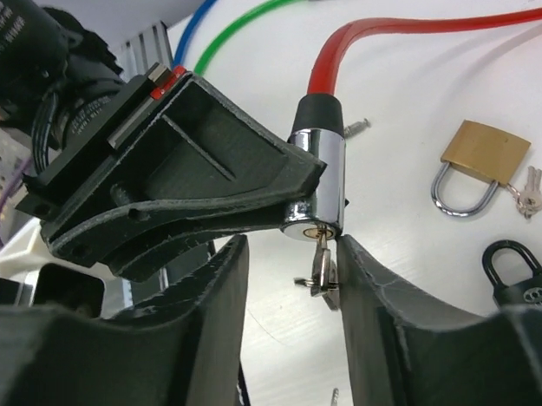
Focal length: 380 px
Q1. For a two-finger grasp, how wide is the brass padlock at [484, 153]?
A1. 6.1 cm

Q2. What length does the brass padlock at [484, 153] have?
A2. 9.8 cm

Q3. which one is more distant the thin silver key at [530, 201] or the lock cylinder at [316, 212]
A3. the thin silver key

